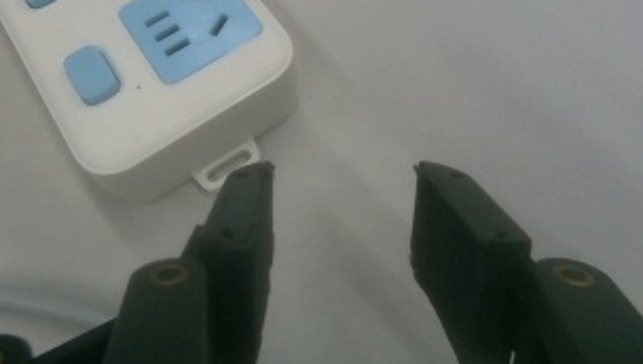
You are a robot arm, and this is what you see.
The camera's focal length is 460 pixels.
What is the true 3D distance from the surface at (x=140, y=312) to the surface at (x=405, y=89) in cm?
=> roughly 12.4 cm
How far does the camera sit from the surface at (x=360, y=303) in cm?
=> roughly 13.8 cm
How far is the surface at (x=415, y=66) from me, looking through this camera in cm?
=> roughly 16.4 cm
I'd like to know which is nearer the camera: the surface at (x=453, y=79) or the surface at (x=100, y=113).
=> the surface at (x=100, y=113)
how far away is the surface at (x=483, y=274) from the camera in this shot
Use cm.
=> roughly 7.3 cm
